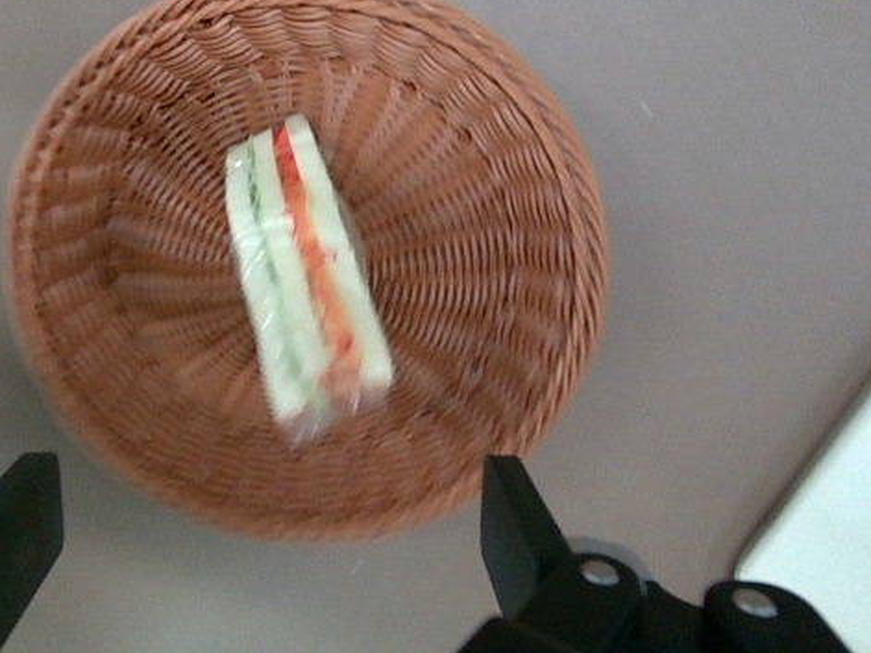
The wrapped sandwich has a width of 5.1 cm.
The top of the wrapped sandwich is 13.4 cm above the table.
